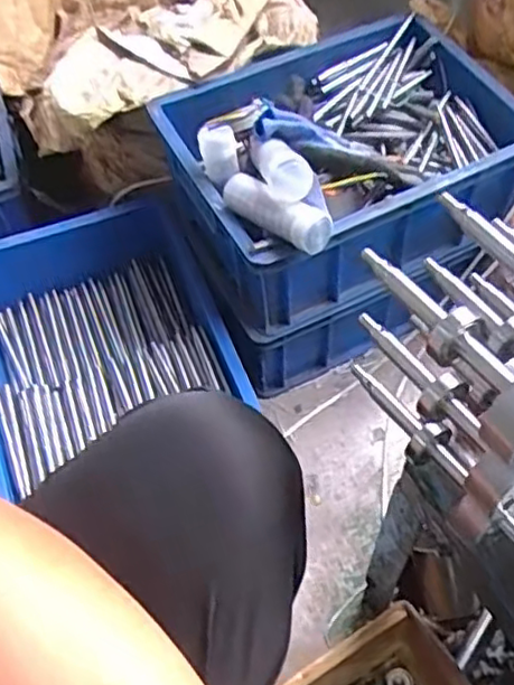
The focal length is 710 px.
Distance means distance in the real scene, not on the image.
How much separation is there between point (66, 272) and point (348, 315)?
1.297 ft

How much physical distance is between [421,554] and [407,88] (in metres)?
0.613

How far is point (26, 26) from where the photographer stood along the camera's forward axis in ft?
4.018

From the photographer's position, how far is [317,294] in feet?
2.826

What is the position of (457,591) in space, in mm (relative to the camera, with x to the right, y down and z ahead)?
(224, 278, 763)

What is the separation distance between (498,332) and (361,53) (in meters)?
0.711

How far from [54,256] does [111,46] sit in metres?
0.285

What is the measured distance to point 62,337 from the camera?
1.027 m

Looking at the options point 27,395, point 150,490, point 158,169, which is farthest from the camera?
point 158,169

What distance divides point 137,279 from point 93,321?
0.294 ft

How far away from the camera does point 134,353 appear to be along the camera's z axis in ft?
2.936

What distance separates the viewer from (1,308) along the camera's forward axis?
102.1 centimetres

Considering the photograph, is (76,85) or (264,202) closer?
(264,202)

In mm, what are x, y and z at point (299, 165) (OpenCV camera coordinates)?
(44, -174, 717)

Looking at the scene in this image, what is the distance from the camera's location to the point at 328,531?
2.870 feet

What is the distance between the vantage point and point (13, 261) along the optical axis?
0.991 meters

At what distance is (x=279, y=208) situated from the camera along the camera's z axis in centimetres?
74.3

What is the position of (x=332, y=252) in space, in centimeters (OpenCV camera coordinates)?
(8.7, -10.2, 81.5)

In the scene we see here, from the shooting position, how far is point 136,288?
1029 mm

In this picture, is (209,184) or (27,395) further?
(27,395)

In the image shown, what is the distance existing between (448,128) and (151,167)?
413mm

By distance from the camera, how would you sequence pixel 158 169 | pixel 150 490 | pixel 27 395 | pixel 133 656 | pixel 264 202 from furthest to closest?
pixel 158 169
pixel 27 395
pixel 264 202
pixel 150 490
pixel 133 656
